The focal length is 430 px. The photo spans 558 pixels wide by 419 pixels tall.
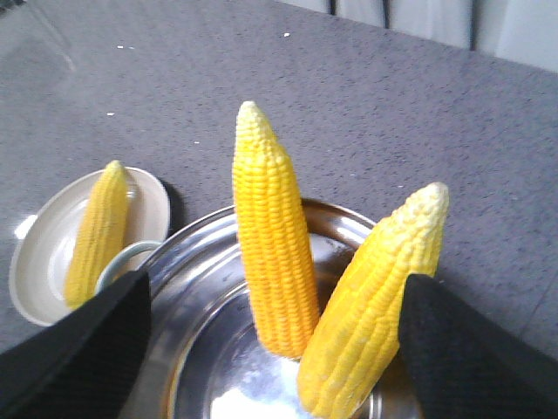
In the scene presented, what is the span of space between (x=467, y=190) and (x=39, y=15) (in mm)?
907

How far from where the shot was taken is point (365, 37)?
0.580m

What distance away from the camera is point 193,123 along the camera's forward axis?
0.582 metres

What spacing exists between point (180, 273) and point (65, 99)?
0.519 metres

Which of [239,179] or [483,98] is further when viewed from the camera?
[483,98]

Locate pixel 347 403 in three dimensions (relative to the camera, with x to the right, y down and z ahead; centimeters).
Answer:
(4.1, 12.4, 26.2)

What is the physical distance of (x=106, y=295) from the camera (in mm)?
99

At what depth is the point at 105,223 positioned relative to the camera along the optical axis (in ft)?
1.541

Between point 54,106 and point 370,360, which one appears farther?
point 54,106

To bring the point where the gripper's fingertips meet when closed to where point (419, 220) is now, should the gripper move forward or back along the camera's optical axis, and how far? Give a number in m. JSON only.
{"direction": "forward", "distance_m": 0.086}

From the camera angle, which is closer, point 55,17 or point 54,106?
point 54,106

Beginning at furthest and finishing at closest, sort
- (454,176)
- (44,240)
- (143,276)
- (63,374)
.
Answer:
(44,240) → (454,176) → (143,276) → (63,374)

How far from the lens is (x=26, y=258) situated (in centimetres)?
50.7

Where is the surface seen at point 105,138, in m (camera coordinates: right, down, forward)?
(-0.245, -0.083, 0.616)

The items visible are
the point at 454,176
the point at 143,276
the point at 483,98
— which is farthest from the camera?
the point at 483,98

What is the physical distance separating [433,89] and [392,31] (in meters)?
0.120

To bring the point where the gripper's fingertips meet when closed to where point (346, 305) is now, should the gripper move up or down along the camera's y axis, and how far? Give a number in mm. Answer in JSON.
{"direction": "down", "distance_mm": 29}

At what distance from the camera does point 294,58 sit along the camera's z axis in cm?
59.9

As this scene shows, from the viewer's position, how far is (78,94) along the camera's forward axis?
69.7 centimetres

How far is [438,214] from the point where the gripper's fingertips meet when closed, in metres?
0.115

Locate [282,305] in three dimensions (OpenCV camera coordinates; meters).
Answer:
(0.002, 0.069, 0.277)

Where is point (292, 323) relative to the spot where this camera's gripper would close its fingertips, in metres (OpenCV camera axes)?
(0.009, 0.053, 0.163)

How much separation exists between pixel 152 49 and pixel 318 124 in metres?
0.352

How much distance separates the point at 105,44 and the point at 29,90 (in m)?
0.152

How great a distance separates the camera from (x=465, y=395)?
0.085 m

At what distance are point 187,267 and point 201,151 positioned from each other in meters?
0.260

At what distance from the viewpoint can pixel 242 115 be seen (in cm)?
25.1
